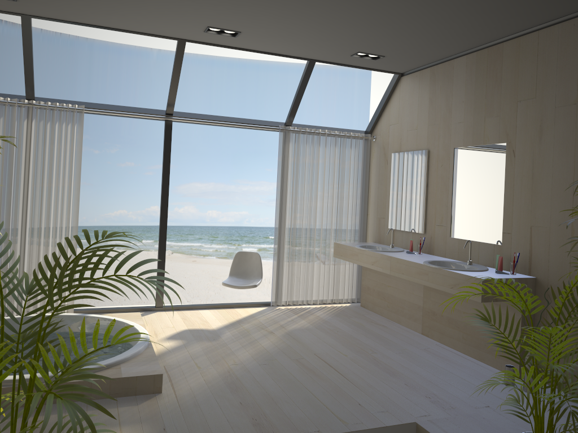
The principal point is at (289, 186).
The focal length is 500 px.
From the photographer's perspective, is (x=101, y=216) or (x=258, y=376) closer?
(x=258, y=376)

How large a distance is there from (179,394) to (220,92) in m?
13.4

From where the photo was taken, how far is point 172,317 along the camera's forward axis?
5.13 m

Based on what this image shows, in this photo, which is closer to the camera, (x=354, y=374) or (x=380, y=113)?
(x=354, y=374)

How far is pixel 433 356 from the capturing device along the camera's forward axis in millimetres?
4274

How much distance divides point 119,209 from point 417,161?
1164 centimetres

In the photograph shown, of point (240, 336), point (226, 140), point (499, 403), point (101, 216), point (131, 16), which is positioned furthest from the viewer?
point (226, 140)

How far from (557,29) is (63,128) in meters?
4.44

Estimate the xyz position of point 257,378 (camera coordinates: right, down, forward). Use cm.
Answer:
(-23, 137, 358)

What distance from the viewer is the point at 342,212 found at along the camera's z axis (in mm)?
6012

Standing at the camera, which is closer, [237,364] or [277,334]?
[237,364]

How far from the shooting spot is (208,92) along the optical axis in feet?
51.6

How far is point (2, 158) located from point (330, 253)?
3.60 meters

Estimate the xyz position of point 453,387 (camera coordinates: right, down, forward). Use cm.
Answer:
(118, 144, 359)

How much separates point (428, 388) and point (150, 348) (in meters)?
2.04

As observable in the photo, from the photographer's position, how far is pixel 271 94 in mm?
16094

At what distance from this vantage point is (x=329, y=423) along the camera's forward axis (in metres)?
2.92

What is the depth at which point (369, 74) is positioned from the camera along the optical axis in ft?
53.5

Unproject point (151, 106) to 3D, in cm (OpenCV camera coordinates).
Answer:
(-420, -244, 1528)

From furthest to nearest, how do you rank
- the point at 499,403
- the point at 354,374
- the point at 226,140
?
1. the point at 226,140
2. the point at 354,374
3. the point at 499,403

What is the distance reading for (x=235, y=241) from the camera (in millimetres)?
15906

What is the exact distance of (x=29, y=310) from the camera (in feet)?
15.8

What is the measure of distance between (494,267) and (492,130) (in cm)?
119
